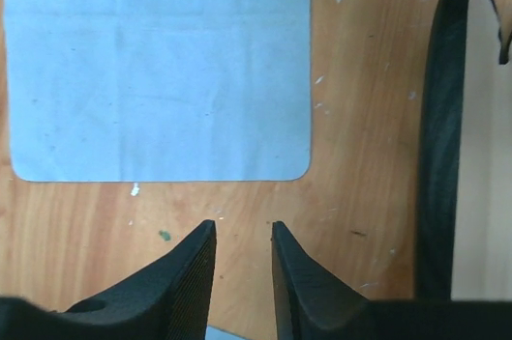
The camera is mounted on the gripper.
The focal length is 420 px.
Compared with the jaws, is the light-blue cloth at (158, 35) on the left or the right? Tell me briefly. Left, that's it.
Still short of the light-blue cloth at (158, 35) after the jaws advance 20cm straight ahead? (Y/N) N
